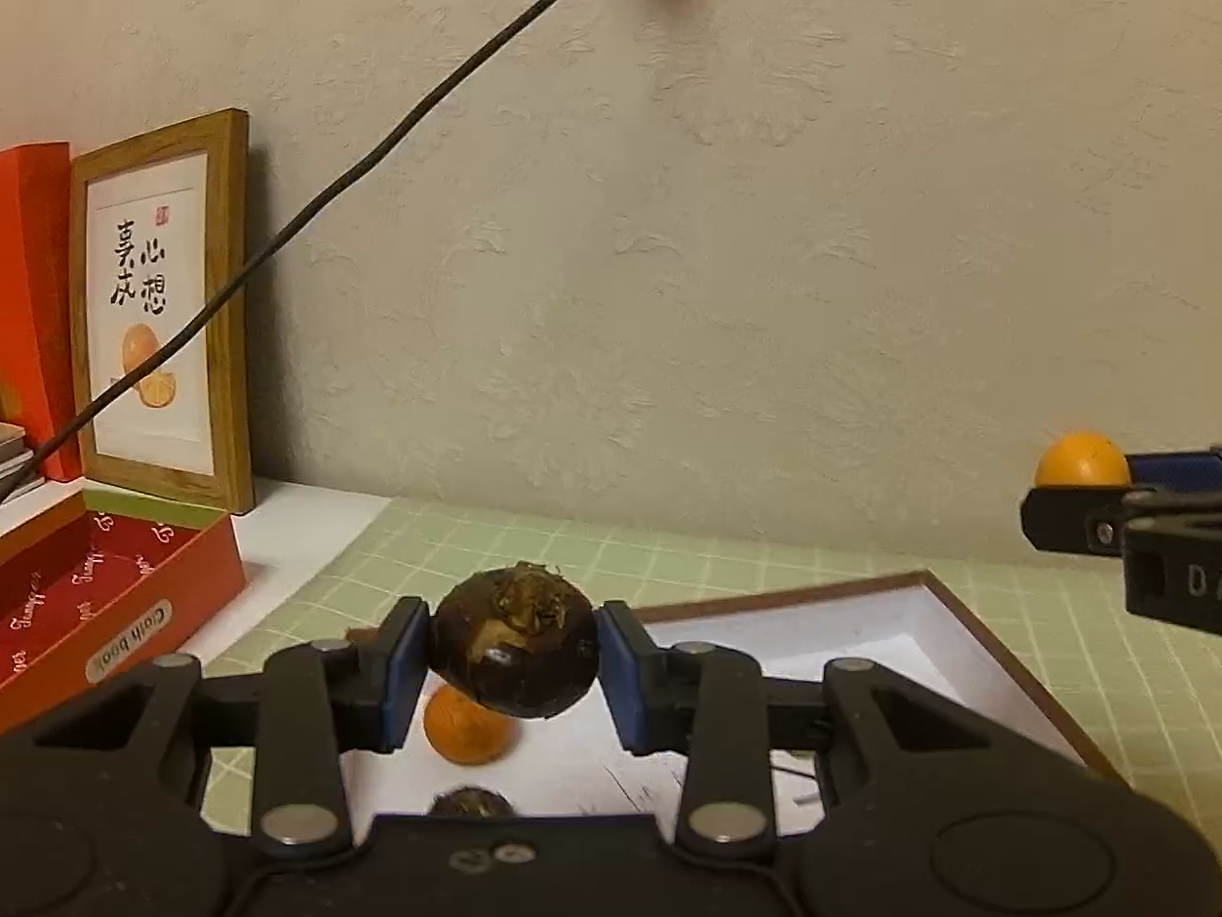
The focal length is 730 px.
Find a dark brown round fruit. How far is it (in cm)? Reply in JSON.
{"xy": [514, 637], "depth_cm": 14.0}
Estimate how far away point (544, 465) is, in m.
0.581
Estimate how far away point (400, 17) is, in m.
0.492
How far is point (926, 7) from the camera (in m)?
0.362
